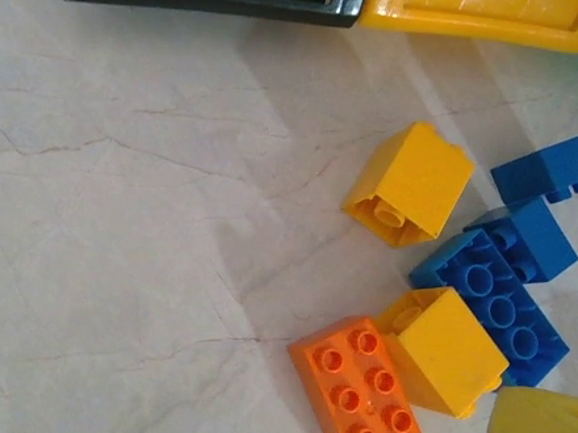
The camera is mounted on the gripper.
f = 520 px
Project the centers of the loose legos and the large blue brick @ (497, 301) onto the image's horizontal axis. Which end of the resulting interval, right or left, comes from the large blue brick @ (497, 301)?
right
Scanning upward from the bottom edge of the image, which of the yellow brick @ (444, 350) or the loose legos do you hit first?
the yellow brick
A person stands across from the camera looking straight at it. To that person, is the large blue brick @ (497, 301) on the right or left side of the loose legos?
left
